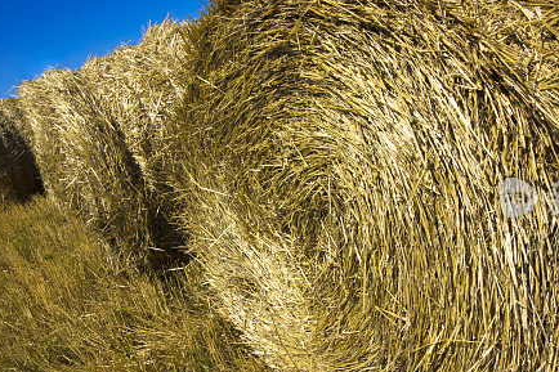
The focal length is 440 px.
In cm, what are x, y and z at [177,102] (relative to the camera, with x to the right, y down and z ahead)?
(-85, -69, 366)

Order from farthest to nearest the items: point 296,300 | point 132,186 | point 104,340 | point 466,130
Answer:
1. point 132,186
2. point 104,340
3. point 296,300
4. point 466,130

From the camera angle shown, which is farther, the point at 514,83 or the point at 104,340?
the point at 104,340

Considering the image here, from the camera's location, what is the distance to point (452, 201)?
6.50 ft

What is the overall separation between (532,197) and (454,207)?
304mm

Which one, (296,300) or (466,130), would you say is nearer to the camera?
(466,130)

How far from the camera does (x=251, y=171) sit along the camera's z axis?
3135 millimetres

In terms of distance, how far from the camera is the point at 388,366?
7.53 ft

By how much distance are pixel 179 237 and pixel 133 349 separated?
1.36m

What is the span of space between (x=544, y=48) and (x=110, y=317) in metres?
3.56

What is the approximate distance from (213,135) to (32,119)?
144 inches

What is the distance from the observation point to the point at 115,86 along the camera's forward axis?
171 inches

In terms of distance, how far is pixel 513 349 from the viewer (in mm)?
1870

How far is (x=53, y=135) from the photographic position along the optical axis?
16.5 ft

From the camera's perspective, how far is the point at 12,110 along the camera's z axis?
9.13m

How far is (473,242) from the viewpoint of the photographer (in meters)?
1.94

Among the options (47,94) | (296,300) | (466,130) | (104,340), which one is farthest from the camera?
(47,94)

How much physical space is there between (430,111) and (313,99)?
2.74ft

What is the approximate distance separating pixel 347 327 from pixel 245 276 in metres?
1.03

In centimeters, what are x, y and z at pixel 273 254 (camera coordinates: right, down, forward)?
(-4, 48, 311)

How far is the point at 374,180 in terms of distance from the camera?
92.4 inches

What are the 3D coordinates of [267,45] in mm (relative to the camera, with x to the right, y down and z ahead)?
(-81, -886, 2829)
